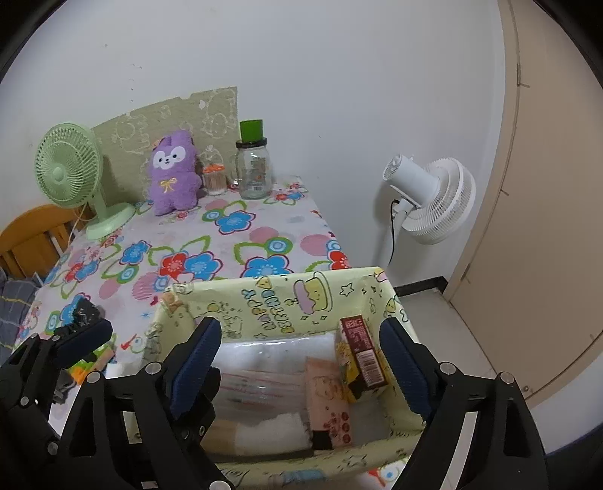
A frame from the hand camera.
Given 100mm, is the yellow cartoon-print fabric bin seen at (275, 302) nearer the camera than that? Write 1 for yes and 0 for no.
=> 0
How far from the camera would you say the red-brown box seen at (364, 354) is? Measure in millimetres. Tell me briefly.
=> The depth is 178mm.
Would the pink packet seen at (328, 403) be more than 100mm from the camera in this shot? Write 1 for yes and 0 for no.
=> 1
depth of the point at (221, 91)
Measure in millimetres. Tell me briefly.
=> Around 476mm.
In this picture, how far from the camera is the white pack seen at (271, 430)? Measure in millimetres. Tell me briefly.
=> About 156mm from the camera.
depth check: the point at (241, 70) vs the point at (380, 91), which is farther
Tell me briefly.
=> The point at (380, 91) is more distant.
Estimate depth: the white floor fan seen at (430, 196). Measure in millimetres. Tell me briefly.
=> It's roughly 581mm from the lens.
